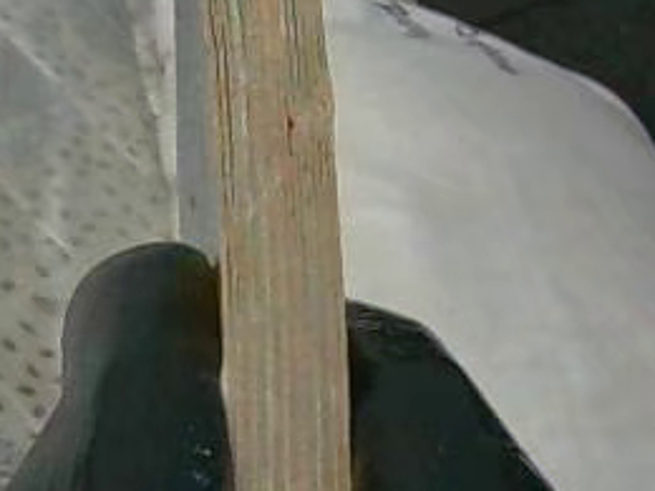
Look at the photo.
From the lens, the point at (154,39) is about 736 mm away.
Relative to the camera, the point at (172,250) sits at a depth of 90 mm.
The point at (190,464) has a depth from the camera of 64 mm.
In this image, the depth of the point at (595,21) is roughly 823 mm.
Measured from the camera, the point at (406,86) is 595 mm away.
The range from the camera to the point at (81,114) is 636 mm.
